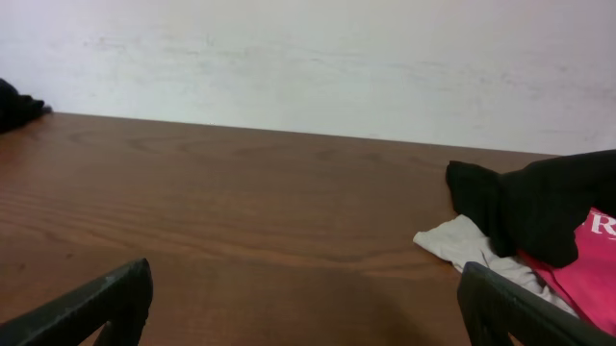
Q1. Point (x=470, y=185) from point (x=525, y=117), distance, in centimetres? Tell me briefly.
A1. Roughly 23.6 cm in a straight line.

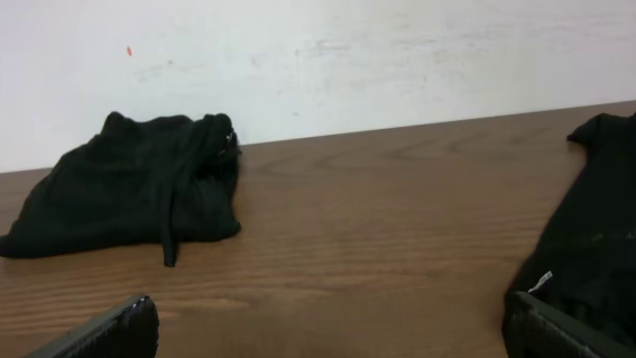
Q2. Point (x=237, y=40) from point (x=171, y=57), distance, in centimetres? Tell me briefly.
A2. Roughly 10.1 cm in a straight line.

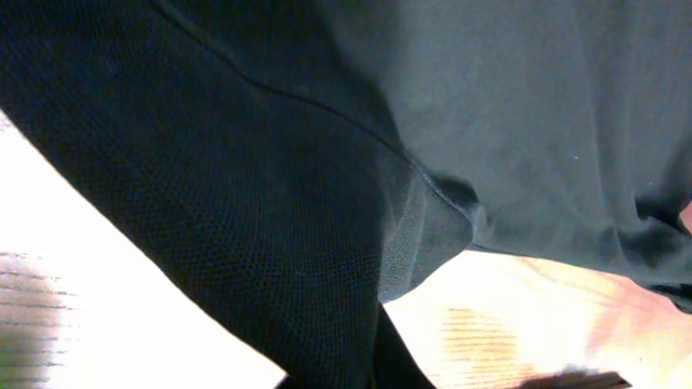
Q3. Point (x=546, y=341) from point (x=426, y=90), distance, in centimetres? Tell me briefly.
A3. Roughly 30.8 cm in a straight line.

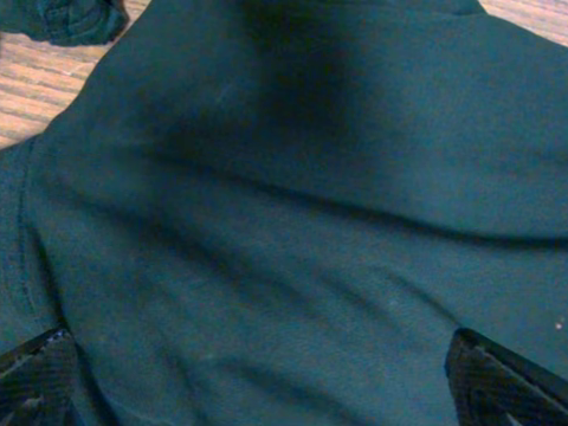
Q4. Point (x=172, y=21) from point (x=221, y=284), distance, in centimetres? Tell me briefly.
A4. Roughly 15.1 cm in a straight line.

